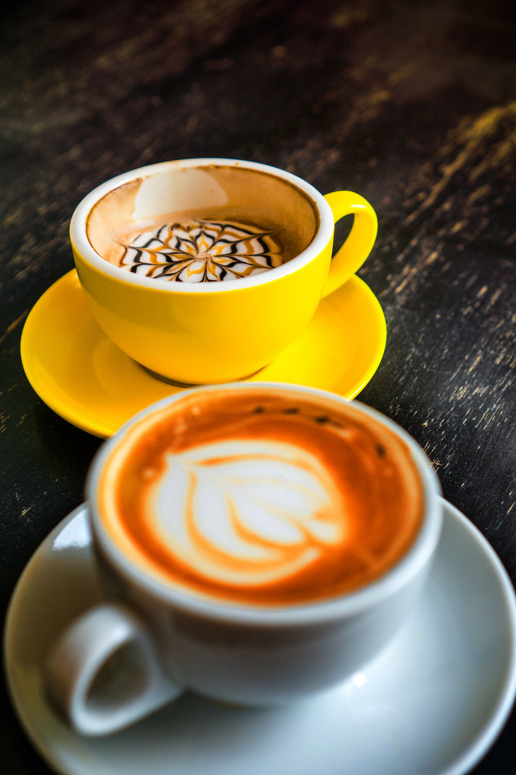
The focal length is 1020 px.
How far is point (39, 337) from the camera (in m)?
0.421
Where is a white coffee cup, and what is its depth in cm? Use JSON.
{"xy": [225, 634], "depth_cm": 25.9}
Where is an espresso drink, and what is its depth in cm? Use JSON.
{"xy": [261, 497], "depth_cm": 29.1}
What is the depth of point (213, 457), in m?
0.300
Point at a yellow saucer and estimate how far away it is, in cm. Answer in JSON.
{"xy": [129, 387], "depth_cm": 40.4}
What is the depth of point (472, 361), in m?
0.430
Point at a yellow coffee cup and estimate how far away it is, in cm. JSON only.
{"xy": [214, 307], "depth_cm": 36.2}
